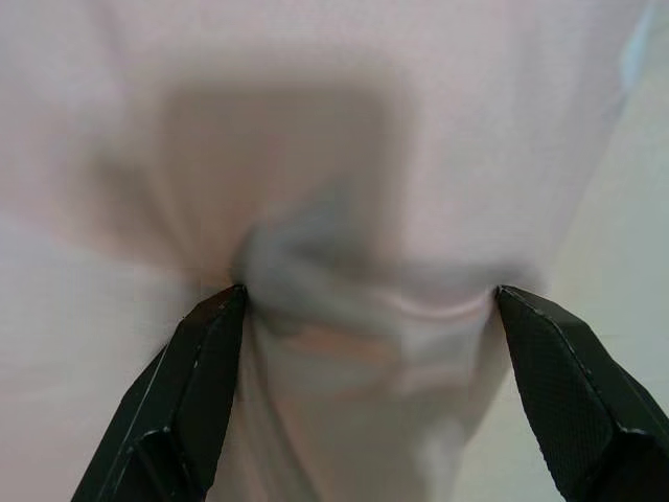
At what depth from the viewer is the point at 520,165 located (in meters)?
0.097

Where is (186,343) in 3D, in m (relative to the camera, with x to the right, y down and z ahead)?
(-0.027, 0.018, 0.078)

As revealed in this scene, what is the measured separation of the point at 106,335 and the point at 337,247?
0.184ft

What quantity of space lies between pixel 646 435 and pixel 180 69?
98 millimetres

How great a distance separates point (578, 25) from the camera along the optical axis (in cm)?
8.8

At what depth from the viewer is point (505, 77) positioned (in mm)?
87

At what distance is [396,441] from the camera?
0.104 meters

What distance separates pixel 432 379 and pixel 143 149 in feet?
0.275

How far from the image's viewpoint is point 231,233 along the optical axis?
0.094 meters

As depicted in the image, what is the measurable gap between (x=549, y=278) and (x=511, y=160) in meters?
0.031

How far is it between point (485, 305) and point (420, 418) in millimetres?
32

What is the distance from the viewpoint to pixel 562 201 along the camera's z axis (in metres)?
0.102

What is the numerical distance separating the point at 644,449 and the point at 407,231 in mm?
54

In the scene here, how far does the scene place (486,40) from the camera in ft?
0.270

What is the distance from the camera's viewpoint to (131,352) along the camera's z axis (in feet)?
0.300

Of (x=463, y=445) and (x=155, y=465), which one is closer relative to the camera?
(x=155, y=465)

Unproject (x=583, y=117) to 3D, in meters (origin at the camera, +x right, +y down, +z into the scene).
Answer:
(0.058, -0.029, 0.098)

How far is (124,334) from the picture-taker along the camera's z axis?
9.7 cm

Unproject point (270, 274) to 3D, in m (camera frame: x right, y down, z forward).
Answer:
(-0.014, 0.007, 0.096)
